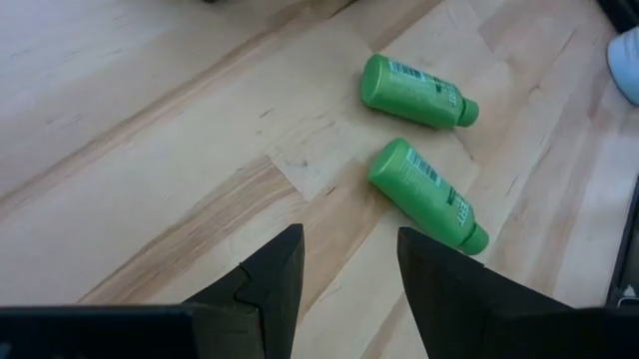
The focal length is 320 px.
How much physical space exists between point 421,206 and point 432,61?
0.484ft

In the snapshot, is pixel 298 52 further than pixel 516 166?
No

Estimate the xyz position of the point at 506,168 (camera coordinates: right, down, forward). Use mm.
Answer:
(168, -13, 293)

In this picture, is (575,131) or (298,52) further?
(575,131)

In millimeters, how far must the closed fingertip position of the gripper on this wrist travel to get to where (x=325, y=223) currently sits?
94

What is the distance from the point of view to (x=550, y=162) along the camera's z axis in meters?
0.325

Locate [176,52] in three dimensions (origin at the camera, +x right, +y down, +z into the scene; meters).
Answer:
(-0.086, -0.076, 0.188)

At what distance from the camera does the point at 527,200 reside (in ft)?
0.967

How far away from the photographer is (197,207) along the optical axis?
173 millimetres

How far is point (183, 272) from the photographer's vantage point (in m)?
0.163

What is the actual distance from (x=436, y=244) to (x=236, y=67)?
167 millimetres

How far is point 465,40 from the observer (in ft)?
1.026

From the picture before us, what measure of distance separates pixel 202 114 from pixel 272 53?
0.066 metres

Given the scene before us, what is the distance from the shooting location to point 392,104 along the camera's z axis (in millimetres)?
226

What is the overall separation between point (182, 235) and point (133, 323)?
0.464ft

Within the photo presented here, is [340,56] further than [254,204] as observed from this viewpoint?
Yes

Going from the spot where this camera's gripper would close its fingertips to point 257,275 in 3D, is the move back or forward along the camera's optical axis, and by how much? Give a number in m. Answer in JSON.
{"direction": "back", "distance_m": 0.039}

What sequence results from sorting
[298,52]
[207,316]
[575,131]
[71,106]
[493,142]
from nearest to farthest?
[207,316], [71,106], [298,52], [493,142], [575,131]

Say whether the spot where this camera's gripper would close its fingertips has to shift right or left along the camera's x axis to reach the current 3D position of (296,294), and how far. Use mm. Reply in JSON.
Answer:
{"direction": "left", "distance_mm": 17}

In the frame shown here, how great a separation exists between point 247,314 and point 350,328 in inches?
6.20

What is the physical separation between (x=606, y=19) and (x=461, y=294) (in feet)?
2.063

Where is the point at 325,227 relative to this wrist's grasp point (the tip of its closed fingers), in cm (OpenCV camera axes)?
(-0.8, 0.9, 9.3)

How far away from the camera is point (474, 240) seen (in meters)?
0.224

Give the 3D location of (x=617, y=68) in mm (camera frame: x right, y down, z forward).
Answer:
(398, -154, 431)

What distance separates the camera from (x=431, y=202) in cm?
20.9

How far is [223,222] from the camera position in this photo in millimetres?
177

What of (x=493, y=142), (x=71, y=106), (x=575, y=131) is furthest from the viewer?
(x=575, y=131)
